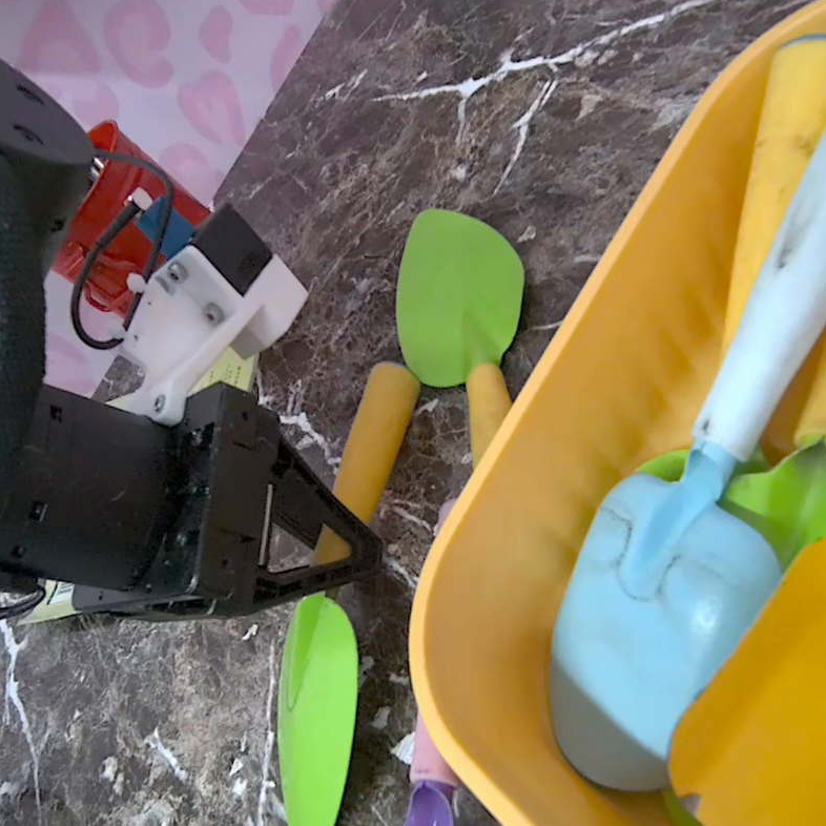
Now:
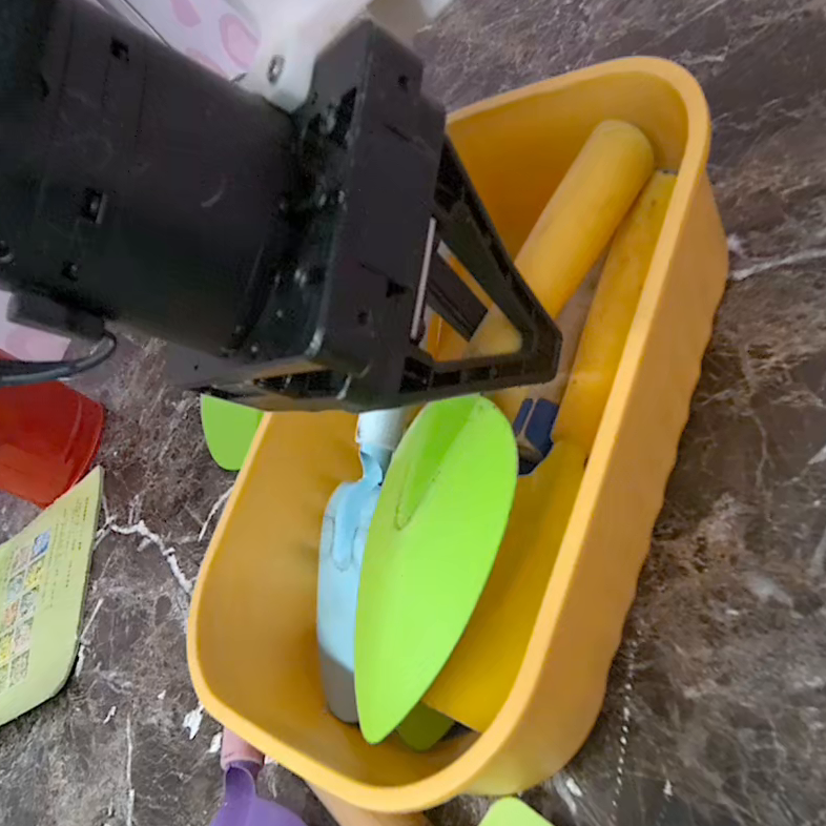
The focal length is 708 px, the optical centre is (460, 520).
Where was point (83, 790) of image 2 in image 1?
[212, 709]
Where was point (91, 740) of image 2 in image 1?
[226, 654]
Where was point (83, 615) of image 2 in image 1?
hidden
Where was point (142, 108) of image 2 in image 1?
moved
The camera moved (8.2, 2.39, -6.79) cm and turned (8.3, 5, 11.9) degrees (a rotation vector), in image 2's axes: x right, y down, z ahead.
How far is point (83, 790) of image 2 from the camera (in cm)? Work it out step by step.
In image 1: (212, 709)
Lens distortion: small, but non-square pixels can throw off triangulation
Depth by eye ≈ 39.2 cm
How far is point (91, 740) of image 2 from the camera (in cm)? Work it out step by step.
In image 1: (226, 654)
Lens distortion: small, but non-square pixels can throw off triangulation
Depth by eye ≈ 40.4 cm
